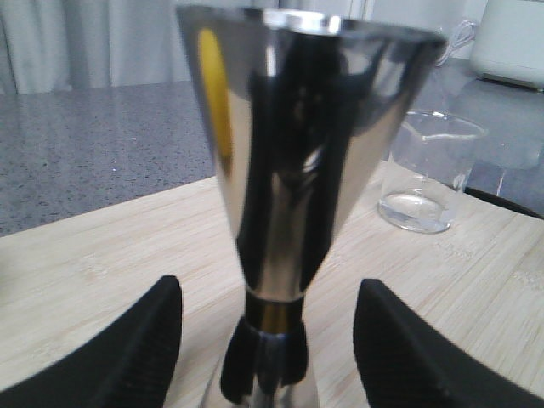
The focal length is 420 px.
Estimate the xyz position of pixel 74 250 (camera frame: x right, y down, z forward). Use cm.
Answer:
(-9.2, 2.9, 19.6)

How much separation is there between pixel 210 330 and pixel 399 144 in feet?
0.47

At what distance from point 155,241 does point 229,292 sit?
52 mm

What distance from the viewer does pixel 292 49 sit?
0.06m

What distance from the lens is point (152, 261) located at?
195 millimetres

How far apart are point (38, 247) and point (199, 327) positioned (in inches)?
3.54

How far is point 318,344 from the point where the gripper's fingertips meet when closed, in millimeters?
54

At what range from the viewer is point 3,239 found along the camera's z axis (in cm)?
19.7

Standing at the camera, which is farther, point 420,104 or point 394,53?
point 420,104

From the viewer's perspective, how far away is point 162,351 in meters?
0.09

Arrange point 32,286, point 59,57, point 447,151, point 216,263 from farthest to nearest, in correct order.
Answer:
point 59,57, point 447,151, point 216,263, point 32,286

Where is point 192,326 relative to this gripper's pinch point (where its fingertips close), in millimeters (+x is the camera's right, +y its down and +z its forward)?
(-30, 21, 45)

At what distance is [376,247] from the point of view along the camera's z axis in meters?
0.23

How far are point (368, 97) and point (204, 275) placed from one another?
0.14 meters

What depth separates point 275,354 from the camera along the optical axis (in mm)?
102

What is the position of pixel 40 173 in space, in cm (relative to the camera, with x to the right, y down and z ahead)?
(-16.6, -0.9, 30.3)

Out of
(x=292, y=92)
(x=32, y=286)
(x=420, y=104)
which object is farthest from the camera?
(x=420, y=104)

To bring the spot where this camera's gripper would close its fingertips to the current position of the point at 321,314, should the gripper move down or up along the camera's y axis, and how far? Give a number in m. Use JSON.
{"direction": "down", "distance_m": 0.020}

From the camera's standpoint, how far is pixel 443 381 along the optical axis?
70 mm

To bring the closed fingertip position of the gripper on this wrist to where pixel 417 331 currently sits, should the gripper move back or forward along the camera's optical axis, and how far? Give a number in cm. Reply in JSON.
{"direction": "back", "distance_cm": 3.0}

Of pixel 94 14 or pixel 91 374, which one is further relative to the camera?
pixel 94 14

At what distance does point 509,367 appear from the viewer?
0.522 ft

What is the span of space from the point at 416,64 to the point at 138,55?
0.56m

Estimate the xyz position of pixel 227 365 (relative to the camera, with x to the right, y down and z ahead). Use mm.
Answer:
(-12, 47, 110)

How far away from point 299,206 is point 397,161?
180 millimetres

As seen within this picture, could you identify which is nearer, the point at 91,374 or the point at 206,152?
the point at 91,374

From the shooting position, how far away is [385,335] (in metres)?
0.09
